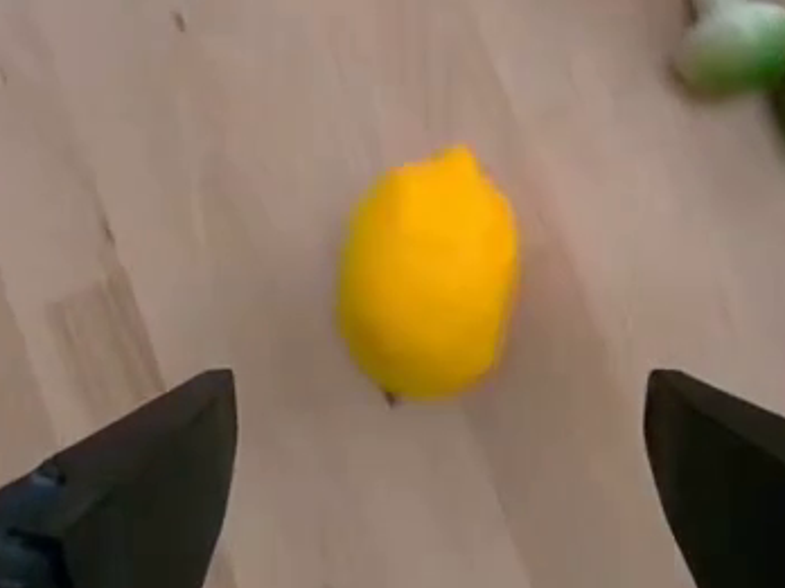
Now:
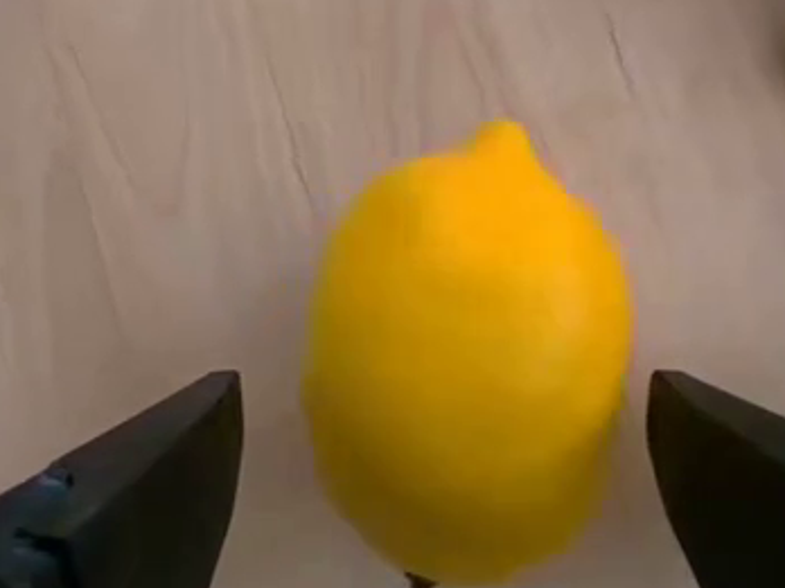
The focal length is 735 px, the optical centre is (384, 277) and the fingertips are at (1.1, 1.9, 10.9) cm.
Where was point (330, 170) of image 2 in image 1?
[385, 154]
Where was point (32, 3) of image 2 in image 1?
[181, 55]
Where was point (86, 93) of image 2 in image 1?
[223, 114]
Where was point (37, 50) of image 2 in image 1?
[187, 86]
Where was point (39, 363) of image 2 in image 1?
[207, 295]
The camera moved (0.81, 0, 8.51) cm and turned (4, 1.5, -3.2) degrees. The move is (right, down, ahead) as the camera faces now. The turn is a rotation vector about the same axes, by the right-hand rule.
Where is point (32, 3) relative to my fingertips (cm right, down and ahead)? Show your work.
Same point in image 1: (181, 55)
Lens distortion: small
Corrected for the turn = (181, 55) rotated by (-4, -1.5, 3.2) degrees = (175, 97)
Parallax in x = 175 - 32 = 143 px
Pixels from centre = 175 - 384 = -209 px
Depth = (focal length · move right - pixels from centre · move ahead) / parallax = (735 · 0.81 - (-209) · 8.51) / 143 = (595.35 - (-1778.59)) / 143 = 2373.94 / 143 = 16.6 cm
Right of the camera = (x - centre x) · depth / focal length = (32 - 384) · 16.6 / 735 = -7.9 cm
Down from the camera = (y - centre y) · depth / focal length = (3 - 277) · 16.6 / 735 = -6.2 cm
Offset = (right, down, depth) - fingertips = (-7.9, -6.2, 16.6) - (1.1, 1.9, 10.9) = (-9.0, -8.1, 5.7) cm
Would closing now pinch that exact spot? no
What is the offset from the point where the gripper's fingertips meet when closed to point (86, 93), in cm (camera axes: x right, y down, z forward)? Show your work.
Same point in image 1: (223, 114)
Lens distortion: small
Corrected for the turn = (223, 114) rotated by (-4, -1.5, 3.2) degrees = (213, 157)
Parallax in x = 213 - 86 = 127 px
Pixels from centre = 213 - 384 = -171 px
Depth = (focal length · move right - pixels from centre · move ahead) / parallax = (735 · 0.81 - (-171) · 8.51) / 127 = (595.35 - (-1455.21)) / 127 = 2050.56 / 127 = 16.1 cm
Right of the camera = (x - centre x) · depth / focal length = (86 - 384) · 16.1 / 735 = -6.5 cm
Down from the camera = (y - centre y) · depth / focal length = (93 - 277) · 16.1 / 735 = -4.0 cm
Offset = (right, down, depth) - fingertips = (-6.5, -4.0, 16.1) - (1.1, 1.9, 10.9) = (-7.6, -5.9, 5.2) cm
Would closing now pinch that exact spot? no
